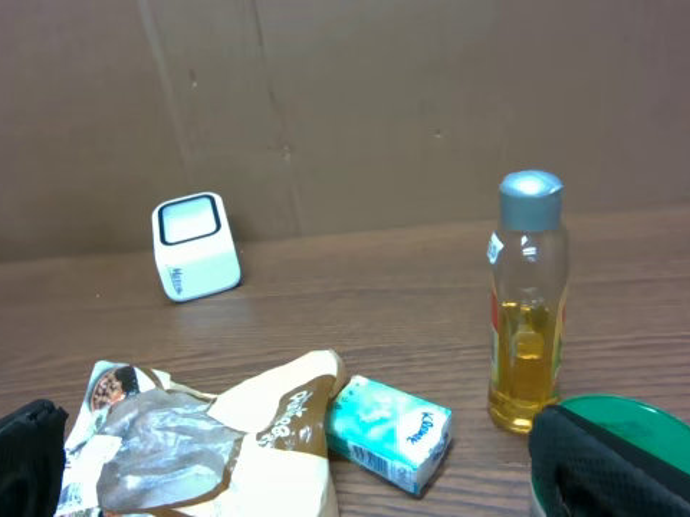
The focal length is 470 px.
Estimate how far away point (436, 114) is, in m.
0.547
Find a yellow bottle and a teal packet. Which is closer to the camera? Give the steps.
Yellow bottle: pixel (529, 241), depth ~ 25.3 cm
Teal packet: pixel (388, 428), depth ~ 29.2 cm
Comparison: 25.3 < 29.2
Closer: yellow bottle
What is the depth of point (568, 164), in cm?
54.5
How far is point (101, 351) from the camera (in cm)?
47.8
